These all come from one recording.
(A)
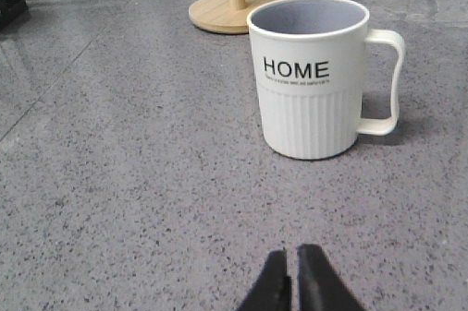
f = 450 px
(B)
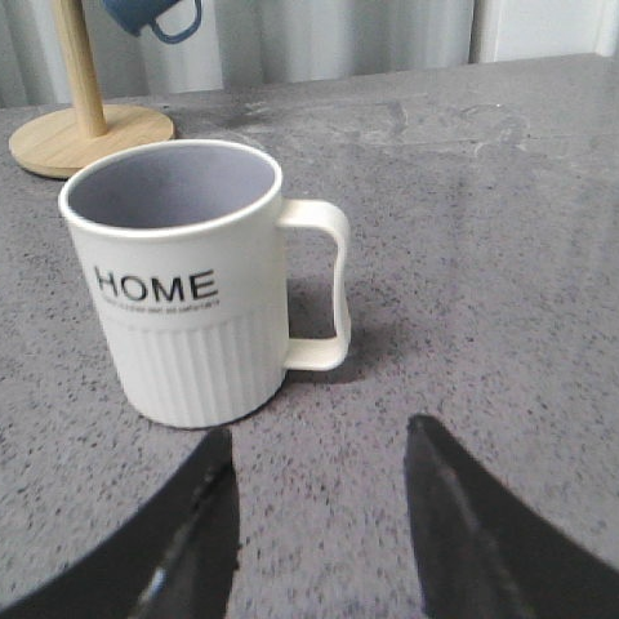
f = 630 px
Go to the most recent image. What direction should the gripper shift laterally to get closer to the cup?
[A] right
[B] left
[B]
